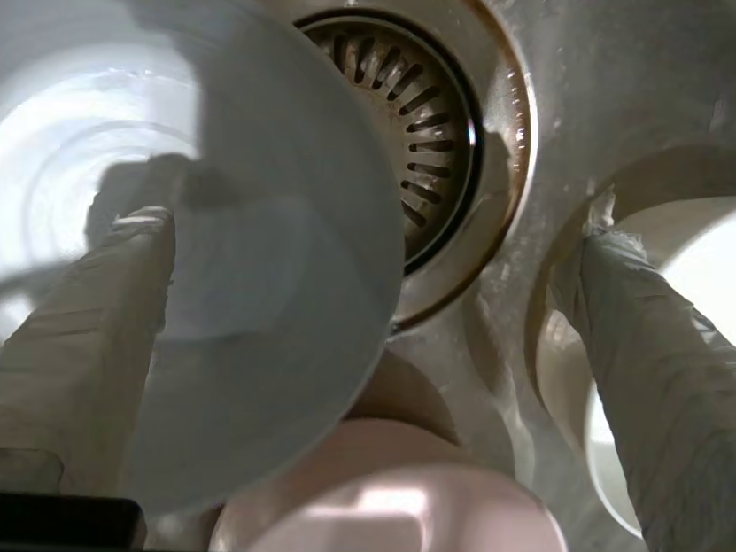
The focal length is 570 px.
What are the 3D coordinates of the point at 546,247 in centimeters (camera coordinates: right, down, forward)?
(6.6, -1.1, 21.8)

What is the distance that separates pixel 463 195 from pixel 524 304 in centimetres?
5.3

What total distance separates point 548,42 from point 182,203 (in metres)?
0.131

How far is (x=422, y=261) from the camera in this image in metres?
0.201

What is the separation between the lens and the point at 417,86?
0.183 meters

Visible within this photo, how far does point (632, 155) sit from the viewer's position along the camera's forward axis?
21.8cm

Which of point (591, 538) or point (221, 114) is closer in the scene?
point (221, 114)

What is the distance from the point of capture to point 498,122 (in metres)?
0.195

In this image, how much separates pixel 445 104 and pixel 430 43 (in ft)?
0.065

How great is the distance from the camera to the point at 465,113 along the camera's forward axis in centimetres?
19.1

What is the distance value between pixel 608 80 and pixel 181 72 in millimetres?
146

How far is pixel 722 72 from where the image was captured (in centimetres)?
22.0

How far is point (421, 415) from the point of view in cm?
22.1

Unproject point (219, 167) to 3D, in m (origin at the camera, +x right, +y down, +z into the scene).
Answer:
(-0.044, -0.032, 0.164)

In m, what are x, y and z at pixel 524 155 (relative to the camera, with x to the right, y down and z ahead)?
(0.053, -0.042, 0.202)

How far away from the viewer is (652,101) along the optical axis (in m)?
0.214

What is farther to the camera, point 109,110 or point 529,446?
point 529,446

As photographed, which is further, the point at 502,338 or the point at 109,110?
the point at 502,338

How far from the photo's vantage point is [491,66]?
189 mm

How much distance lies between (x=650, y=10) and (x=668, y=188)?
0.065 m

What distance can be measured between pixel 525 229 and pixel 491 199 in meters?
0.020
